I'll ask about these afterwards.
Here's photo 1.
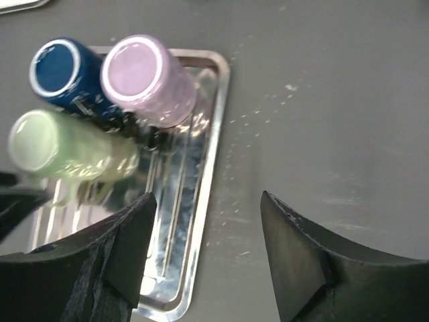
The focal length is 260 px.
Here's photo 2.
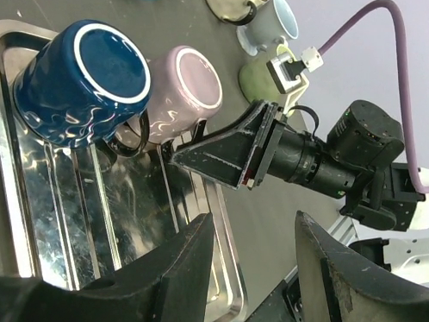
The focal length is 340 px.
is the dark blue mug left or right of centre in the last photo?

Left

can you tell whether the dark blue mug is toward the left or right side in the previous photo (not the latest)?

Left

